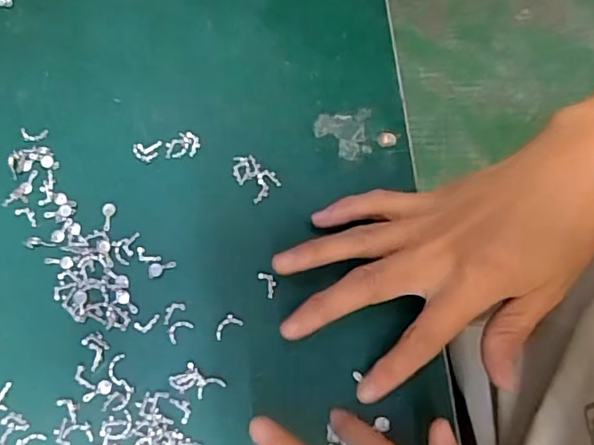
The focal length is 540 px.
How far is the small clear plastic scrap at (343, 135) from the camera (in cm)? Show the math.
Opposite edges: (314, 135), (369, 135)
Physical span ~ 3.1 cm
Span in pixels = 369 - 314 = 55 px
Distance = focal length * physical span / span in pixels = 540 * 3.1 / 55 = 30.4 cm
